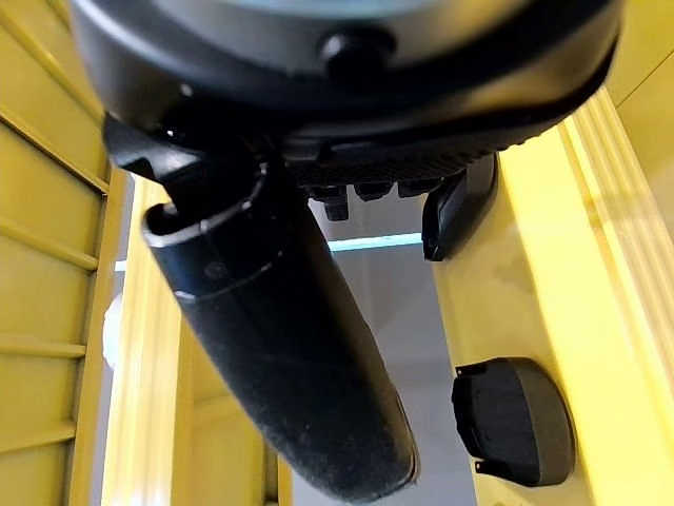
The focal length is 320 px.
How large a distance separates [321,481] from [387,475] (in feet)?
0.057

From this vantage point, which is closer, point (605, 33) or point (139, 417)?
point (605, 33)

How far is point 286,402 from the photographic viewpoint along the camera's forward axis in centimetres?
6.7

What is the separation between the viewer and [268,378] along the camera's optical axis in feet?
0.210

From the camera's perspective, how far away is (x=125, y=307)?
0.266m

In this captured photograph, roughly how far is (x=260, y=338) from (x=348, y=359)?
0.065ft

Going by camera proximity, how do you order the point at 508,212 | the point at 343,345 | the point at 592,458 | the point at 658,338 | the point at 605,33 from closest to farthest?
1. the point at 605,33
2. the point at 343,345
3. the point at 658,338
4. the point at 592,458
5. the point at 508,212

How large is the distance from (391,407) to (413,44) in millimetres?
75

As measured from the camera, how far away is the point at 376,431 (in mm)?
77

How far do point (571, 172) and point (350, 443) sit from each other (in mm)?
330

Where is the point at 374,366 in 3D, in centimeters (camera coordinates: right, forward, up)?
(0.8, 7.5, -2.4)

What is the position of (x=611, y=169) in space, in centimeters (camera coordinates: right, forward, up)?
(23.6, 27.8, 8.2)

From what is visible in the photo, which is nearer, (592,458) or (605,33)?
(605,33)

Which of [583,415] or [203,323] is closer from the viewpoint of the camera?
[203,323]

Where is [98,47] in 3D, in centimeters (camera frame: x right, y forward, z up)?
(-3.4, 4.6, 3.1)

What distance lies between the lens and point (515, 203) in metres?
0.389

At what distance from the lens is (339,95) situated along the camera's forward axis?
0.162ft

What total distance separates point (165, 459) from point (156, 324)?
0.329ft

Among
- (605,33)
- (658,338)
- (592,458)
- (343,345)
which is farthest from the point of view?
(592,458)

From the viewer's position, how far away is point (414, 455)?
92mm

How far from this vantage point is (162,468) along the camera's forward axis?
0.766 feet

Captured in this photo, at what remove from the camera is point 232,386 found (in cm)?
6.8

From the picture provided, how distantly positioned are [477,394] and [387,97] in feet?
1.847
